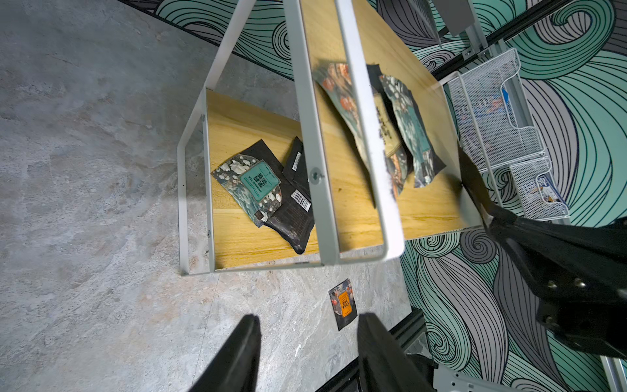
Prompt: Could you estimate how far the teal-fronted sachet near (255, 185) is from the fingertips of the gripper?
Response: 0.193 m

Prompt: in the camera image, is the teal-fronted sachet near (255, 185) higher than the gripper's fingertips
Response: yes

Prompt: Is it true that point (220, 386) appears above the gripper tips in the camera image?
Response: no

